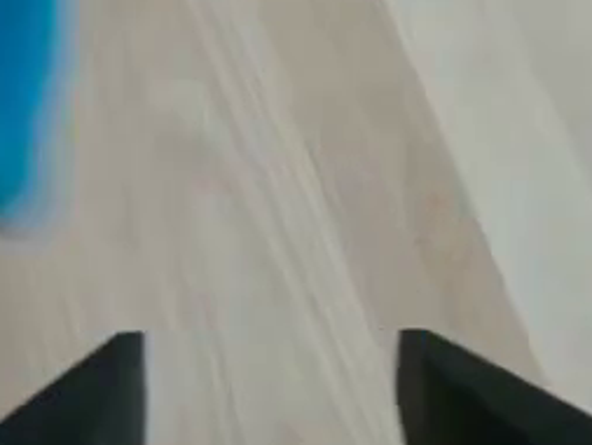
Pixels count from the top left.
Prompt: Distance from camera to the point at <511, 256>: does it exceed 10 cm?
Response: Yes.

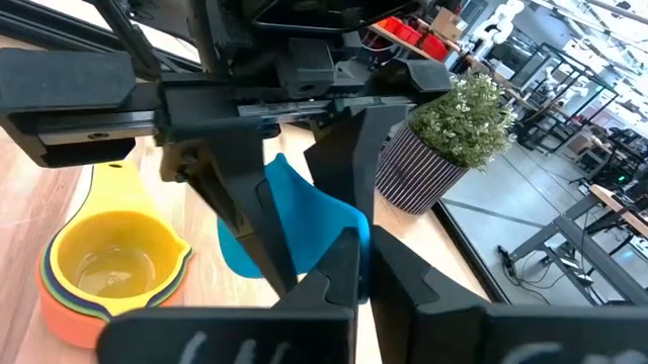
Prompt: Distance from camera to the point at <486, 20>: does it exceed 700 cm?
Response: No.

